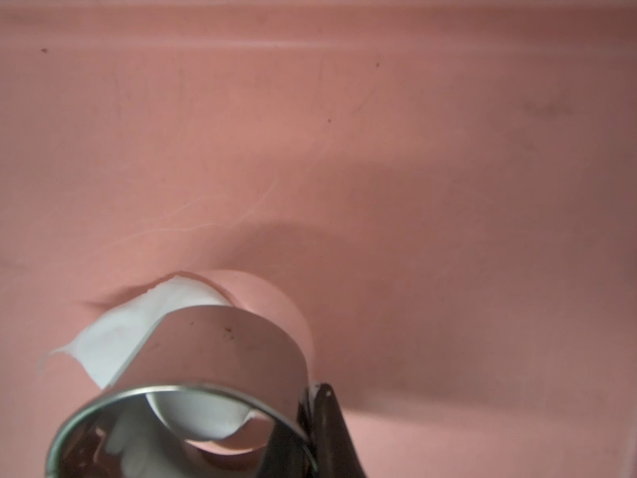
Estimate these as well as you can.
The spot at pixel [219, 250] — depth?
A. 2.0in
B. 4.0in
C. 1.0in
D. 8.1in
B. 4.0in

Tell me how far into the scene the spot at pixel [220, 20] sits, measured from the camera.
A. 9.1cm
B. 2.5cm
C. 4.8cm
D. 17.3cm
A. 9.1cm

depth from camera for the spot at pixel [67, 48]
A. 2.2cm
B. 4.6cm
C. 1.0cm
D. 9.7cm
D. 9.7cm

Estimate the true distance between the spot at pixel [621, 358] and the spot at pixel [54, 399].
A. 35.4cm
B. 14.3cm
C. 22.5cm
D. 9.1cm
C. 22.5cm

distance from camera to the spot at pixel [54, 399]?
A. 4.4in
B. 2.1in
A. 4.4in

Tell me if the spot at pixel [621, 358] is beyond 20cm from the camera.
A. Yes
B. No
B. No

